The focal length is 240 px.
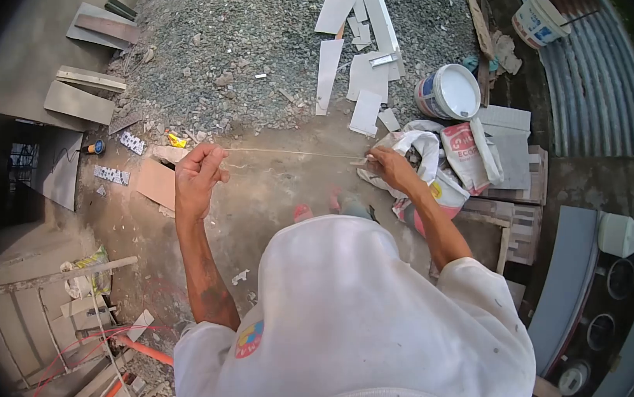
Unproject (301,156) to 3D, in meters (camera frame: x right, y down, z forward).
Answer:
(-0.089, -0.249, 1.400)

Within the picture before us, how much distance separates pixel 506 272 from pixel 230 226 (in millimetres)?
1688

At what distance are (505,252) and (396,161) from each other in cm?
111.7

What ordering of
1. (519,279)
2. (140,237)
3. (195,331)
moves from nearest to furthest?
(195,331)
(519,279)
(140,237)

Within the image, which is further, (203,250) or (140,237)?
(140,237)

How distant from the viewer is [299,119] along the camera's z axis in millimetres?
1390

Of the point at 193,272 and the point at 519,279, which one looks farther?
the point at 519,279

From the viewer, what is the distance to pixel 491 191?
1.19m

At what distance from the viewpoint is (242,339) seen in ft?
0.77

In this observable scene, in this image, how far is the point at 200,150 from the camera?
31.5cm

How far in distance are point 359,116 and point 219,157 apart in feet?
4.09

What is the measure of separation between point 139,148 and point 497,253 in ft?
7.57

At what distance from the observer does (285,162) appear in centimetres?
139.7

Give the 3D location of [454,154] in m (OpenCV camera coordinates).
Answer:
(0.787, -0.261, 1.199)

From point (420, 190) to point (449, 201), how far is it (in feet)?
2.81

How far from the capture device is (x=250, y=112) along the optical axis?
133.7cm

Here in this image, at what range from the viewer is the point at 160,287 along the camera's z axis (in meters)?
1.35

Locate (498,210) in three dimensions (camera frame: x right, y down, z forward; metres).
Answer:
(1.072, 0.061, 1.117)

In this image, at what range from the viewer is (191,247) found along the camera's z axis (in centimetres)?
32.3

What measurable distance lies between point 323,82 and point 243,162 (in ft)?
2.27

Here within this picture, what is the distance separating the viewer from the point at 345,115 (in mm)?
1422

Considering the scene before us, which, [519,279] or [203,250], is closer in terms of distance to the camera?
[203,250]

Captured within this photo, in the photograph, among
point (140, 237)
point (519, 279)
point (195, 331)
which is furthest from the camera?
point (140, 237)
